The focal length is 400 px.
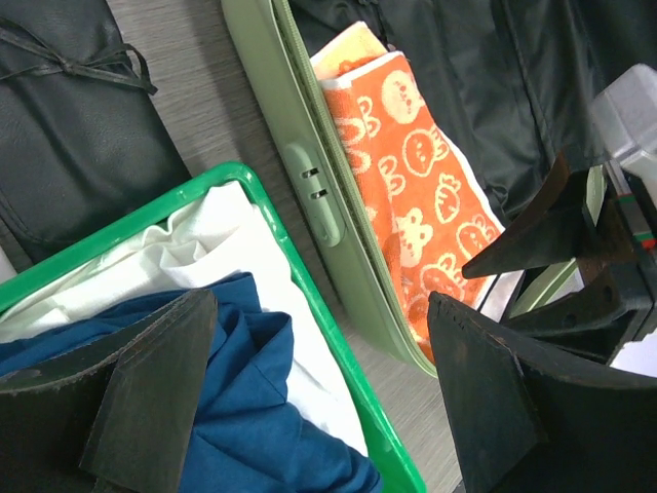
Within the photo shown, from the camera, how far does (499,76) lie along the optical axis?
50.6 cm

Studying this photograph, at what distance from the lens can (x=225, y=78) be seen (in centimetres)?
33.7

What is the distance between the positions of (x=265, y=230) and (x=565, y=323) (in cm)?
18.3

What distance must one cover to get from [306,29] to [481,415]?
353 millimetres

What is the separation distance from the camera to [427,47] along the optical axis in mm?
456

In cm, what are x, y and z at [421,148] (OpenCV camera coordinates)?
(9.6, -10.4, 41.8)

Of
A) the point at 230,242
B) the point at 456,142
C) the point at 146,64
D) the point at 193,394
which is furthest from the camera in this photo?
the point at 456,142

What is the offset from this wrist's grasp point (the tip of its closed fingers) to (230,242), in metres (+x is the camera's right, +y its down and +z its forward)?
(-0.058, -0.022, 0.099)

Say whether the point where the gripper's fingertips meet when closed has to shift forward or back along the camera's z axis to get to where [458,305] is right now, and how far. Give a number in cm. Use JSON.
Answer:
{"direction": "back", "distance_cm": 2.8}

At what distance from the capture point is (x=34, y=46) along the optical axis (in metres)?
0.240

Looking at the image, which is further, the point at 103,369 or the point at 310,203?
the point at 310,203

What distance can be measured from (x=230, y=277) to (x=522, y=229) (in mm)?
189

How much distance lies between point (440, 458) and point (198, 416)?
14.84 inches

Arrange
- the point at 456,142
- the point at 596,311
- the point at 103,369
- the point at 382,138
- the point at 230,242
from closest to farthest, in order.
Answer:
the point at 103,369 → the point at 596,311 → the point at 230,242 → the point at 382,138 → the point at 456,142

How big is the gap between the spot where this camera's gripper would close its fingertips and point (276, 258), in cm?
12.6

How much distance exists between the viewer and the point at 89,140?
0.262m

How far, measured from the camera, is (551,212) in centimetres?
23.9

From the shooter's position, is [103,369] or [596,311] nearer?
[103,369]

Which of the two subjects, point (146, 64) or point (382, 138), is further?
point (382, 138)

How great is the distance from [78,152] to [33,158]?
0.025 m

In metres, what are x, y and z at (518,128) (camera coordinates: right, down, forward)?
(0.247, -0.156, 0.522)

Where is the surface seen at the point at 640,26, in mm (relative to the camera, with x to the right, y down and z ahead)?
(352, -252, 454)

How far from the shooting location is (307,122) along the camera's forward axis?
0.264m

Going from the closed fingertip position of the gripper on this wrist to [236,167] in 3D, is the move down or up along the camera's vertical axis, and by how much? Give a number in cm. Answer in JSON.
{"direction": "up", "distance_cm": 7.0}

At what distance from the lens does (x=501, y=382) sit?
0.086m

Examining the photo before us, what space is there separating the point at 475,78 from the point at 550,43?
3.55 inches

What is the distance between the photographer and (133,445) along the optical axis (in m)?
0.085
